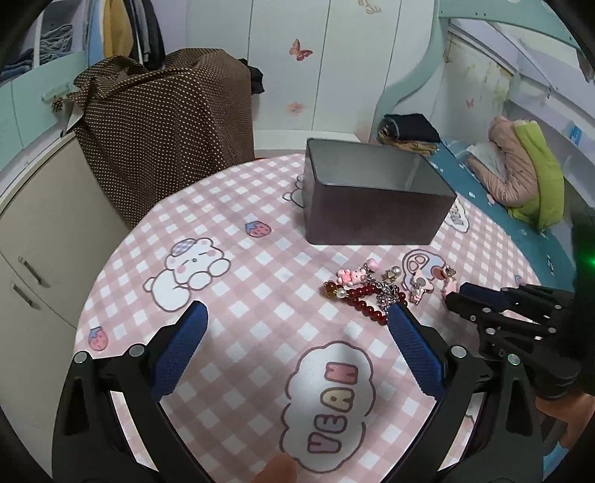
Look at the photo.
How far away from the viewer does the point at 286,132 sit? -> 1205 mm
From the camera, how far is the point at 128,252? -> 188 mm
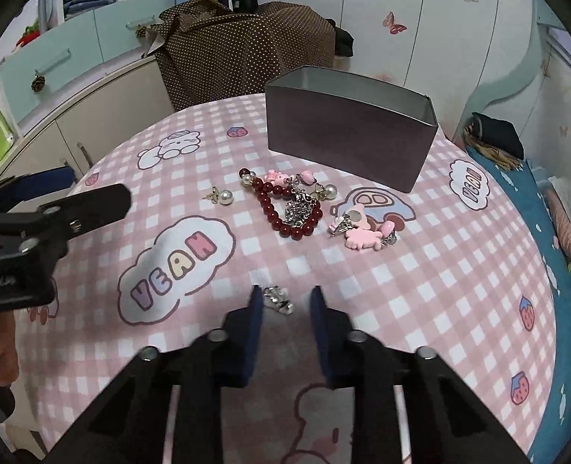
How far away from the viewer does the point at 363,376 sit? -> 57 mm
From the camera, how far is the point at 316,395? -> 95 mm
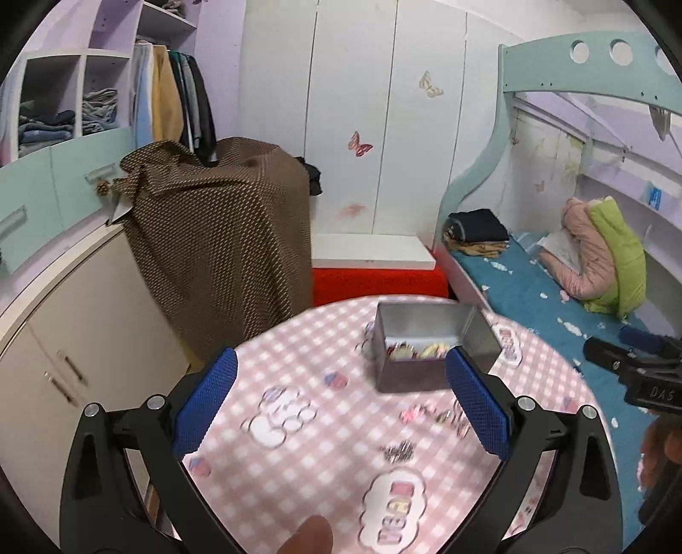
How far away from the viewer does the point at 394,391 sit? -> 278 mm
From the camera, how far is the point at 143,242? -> 636 mm
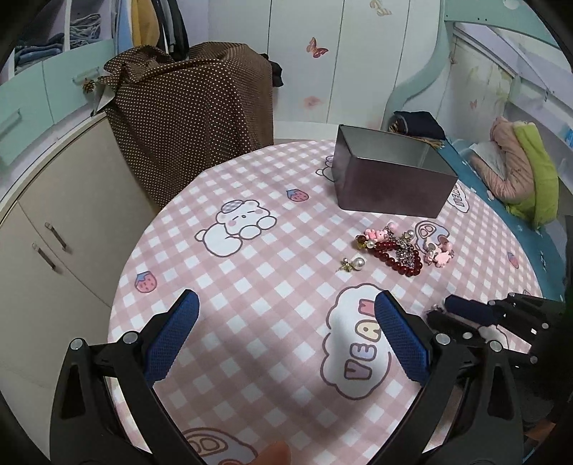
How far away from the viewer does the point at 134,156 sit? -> 634 mm
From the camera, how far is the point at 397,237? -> 218 mm
